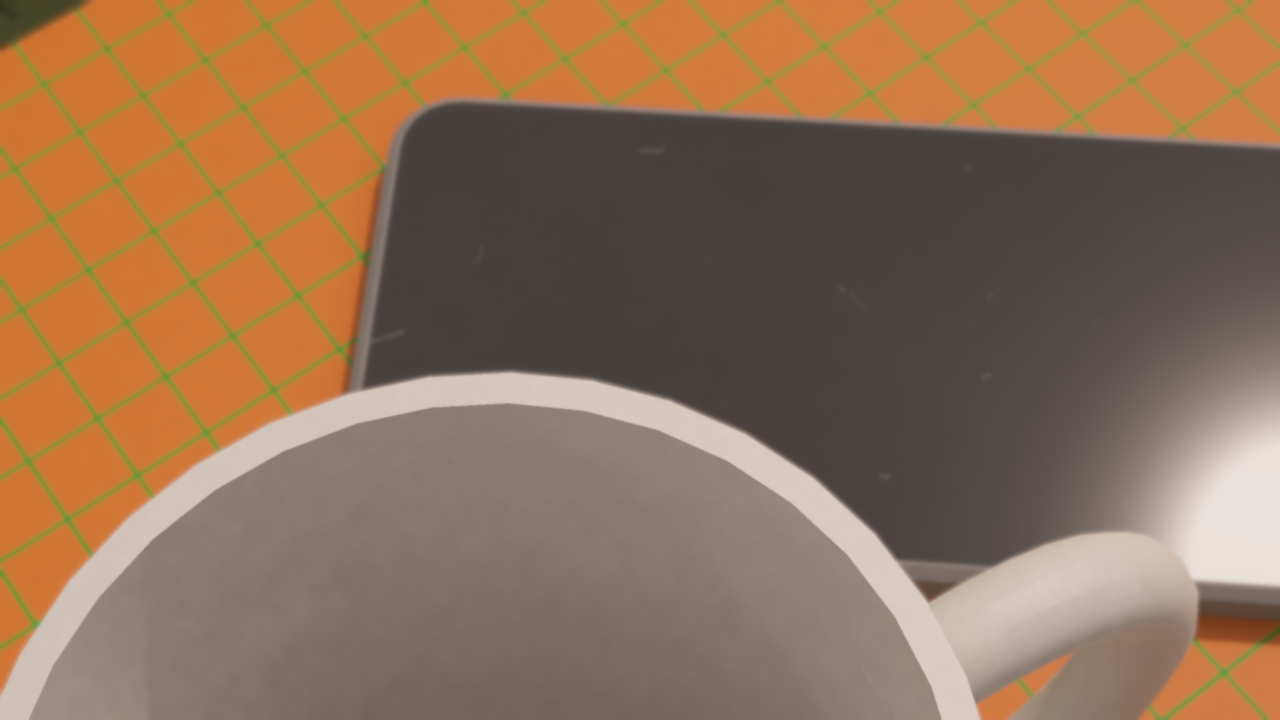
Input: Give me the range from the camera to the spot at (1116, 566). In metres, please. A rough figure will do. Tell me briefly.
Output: About 0.20 m.
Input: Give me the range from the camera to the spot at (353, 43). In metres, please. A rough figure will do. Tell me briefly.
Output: About 0.34 m.
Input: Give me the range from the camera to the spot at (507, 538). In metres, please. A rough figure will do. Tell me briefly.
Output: About 0.21 m.
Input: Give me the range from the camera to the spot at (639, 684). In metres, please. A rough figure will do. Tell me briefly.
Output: About 0.25 m.
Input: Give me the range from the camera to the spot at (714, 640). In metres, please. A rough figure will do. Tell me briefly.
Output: About 0.22 m.
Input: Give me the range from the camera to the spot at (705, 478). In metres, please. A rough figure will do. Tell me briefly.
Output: About 0.19 m.
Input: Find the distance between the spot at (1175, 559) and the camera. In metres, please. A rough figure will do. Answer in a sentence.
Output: It's 0.21 m away.
